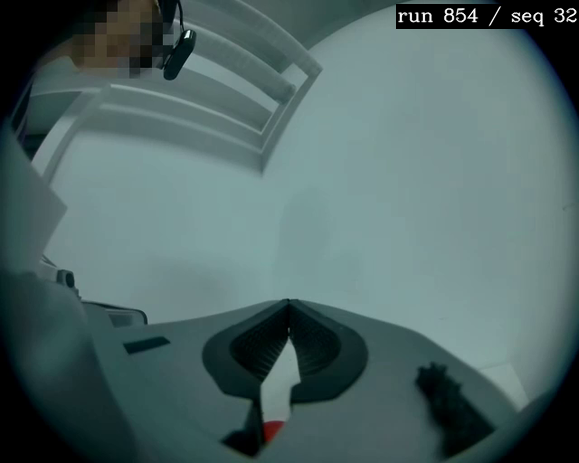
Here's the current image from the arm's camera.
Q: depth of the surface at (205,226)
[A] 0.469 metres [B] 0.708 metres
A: [A] 0.469 metres
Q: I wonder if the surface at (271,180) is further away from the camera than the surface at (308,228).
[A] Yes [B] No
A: [A] Yes
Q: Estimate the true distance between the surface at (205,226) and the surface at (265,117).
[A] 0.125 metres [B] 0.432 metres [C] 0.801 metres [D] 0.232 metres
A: [C] 0.801 metres
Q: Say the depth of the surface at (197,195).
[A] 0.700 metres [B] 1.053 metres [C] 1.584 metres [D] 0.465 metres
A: [D] 0.465 metres
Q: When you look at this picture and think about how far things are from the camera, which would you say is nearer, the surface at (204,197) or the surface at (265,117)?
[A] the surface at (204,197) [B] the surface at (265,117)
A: [A] the surface at (204,197)
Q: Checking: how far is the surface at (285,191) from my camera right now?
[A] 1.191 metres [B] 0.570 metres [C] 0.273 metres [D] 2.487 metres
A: [B] 0.570 metres
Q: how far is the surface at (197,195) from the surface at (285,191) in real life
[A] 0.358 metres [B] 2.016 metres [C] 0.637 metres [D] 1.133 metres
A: [A] 0.358 metres
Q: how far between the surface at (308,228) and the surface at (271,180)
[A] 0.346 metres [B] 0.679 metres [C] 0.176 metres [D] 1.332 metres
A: [A] 0.346 metres
